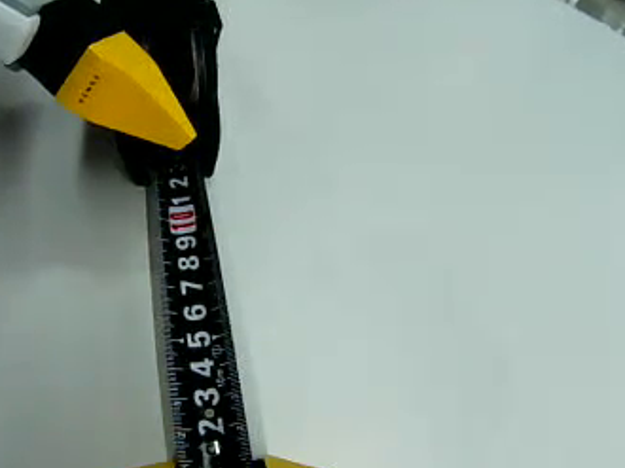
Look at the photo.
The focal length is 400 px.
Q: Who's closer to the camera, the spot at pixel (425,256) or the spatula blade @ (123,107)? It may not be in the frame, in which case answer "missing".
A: missing
Q: How far away from the viewer does the spot at pixel (392,256) sit? Report lengths in cm. Just the number.
A: 17
Q: Work out how far the spot at pixel (480,252) is from the spot at pixel (419,423). Report lengths in cm. Just the number.
A: 9
Q: Depth reading at the blade @ (194,330)? Report lengths in cm. Just the number. It may not be in the frame, in which case answer "missing".
A: 12
